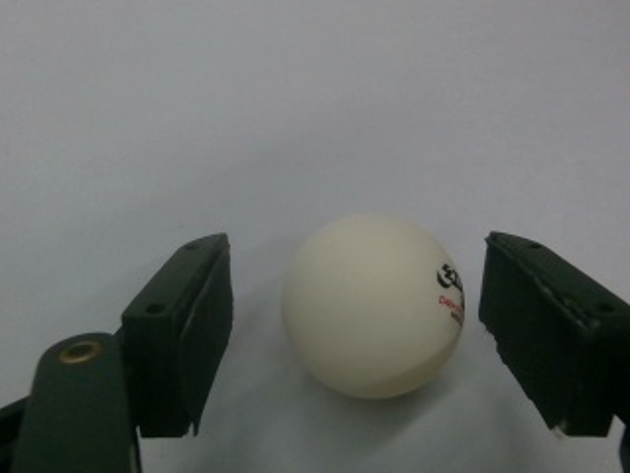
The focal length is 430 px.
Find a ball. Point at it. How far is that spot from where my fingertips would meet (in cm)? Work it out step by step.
Where the fingertips would meet: at (351, 265), depth ~ 11.4 cm
Ball: at (375, 304), depth ~ 7.9 cm
Ahead = object depth - fingertip depth = 7.9 - 11.4 = -3.5 cm
Right of the fingertips ~ 0.2 cm
Down from the fingertips ~ 0.5 cm
Distance = sqrt(ahead**2 + right**2 + down**2) = sqrt((-3.5)**2 + 0.2**2 + 0.5**2) = 3.5 cm
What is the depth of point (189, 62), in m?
0.171
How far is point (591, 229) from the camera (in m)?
0.140
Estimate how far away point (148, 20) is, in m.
0.185
